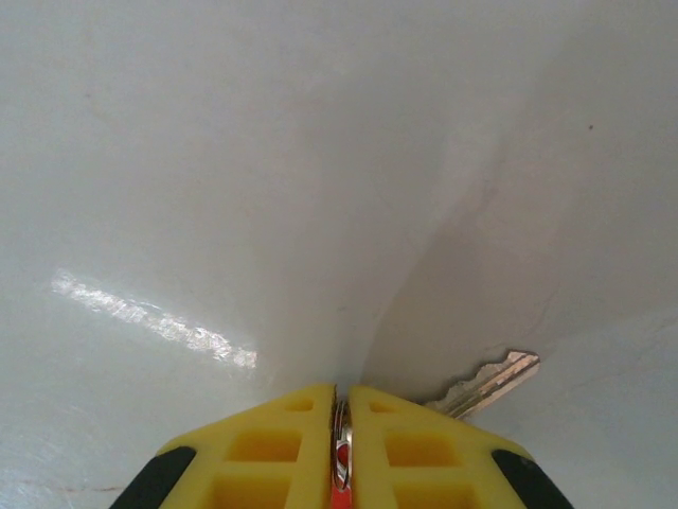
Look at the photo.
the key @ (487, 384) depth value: 0.094 m
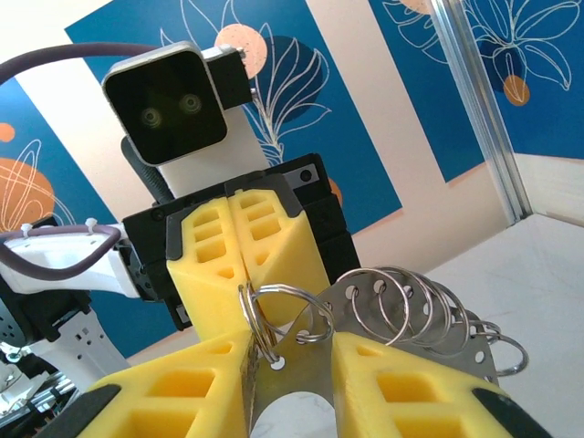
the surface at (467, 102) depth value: 0.739 m
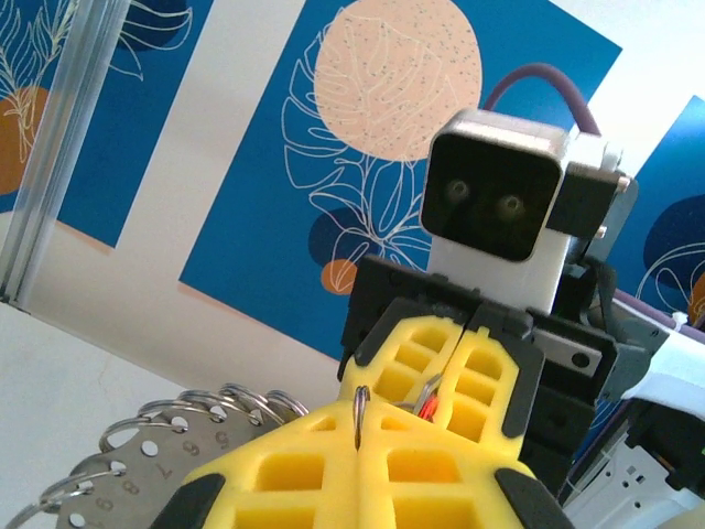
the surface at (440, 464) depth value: 0.071 m
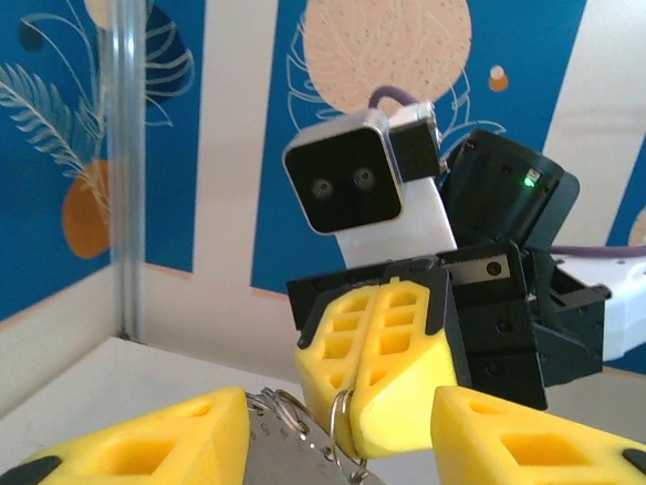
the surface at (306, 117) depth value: 0.676 m
